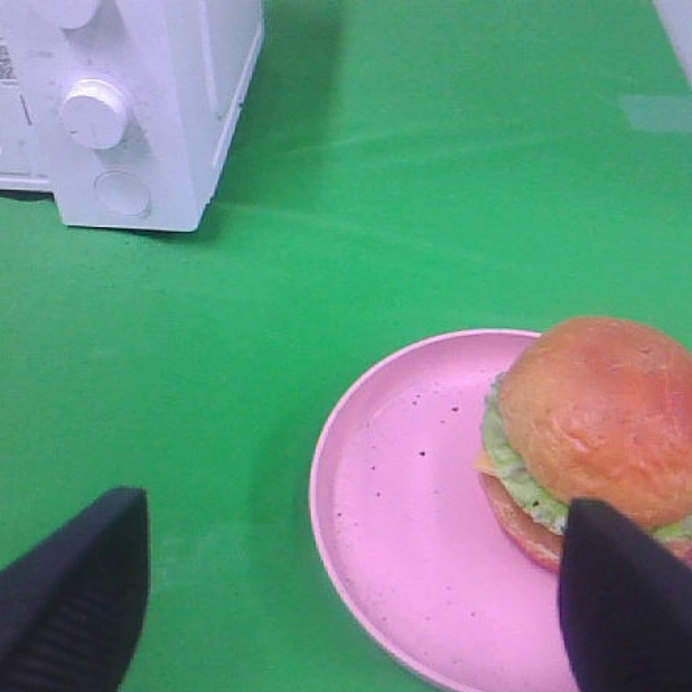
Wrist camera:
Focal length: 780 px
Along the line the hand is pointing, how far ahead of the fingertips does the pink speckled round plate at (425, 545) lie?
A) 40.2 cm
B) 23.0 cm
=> B
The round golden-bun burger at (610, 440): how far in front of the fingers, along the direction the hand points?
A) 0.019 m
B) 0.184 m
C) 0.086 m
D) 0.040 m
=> B
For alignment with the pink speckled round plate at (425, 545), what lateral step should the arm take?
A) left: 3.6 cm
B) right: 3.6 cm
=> B
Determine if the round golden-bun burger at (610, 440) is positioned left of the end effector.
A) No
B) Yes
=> A
